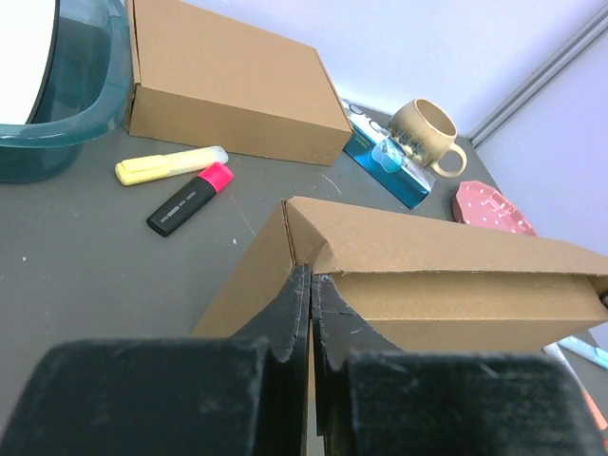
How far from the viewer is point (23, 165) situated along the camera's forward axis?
27.9cm

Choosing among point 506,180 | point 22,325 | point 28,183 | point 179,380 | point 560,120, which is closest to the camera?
point 179,380

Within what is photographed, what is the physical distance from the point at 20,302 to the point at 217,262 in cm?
14.8

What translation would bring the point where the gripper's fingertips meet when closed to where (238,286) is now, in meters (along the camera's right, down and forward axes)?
(-0.038, 0.011, 0.046)

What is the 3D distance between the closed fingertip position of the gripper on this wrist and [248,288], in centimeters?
4.9

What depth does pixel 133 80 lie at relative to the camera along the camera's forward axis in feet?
1.128

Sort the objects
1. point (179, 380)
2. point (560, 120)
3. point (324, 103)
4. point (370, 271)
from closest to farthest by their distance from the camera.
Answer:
point (179, 380) < point (370, 271) < point (324, 103) < point (560, 120)

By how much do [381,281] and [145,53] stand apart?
1.101 feet

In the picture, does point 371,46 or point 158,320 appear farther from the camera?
point 371,46

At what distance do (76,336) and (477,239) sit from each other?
274mm

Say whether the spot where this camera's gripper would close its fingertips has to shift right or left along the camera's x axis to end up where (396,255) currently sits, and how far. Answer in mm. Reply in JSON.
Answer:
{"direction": "right", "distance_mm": 36}

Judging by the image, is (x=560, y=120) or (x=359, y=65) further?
(x=560, y=120)

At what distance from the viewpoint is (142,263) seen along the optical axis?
1.022ft

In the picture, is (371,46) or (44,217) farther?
(371,46)

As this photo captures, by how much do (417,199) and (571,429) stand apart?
53.2 cm

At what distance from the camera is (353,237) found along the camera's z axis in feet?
0.514

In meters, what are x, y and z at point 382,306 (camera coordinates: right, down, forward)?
(0.036, 0.038, 0.182)

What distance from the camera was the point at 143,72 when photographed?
35.2 centimetres

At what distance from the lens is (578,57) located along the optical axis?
0.698m

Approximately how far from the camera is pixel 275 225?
0.575 ft

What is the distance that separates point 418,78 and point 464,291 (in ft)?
1.907

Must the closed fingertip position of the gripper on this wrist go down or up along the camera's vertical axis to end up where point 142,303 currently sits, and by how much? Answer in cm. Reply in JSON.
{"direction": "down", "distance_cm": 4.0}

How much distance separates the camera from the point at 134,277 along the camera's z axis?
0.990ft

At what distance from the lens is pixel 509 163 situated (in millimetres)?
798

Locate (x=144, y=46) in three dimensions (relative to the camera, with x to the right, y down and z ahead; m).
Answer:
(-0.167, -0.186, 0.375)

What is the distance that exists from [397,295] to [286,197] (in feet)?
0.887

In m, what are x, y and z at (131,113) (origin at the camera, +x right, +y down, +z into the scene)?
(-0.175, -0.114, 0.363)
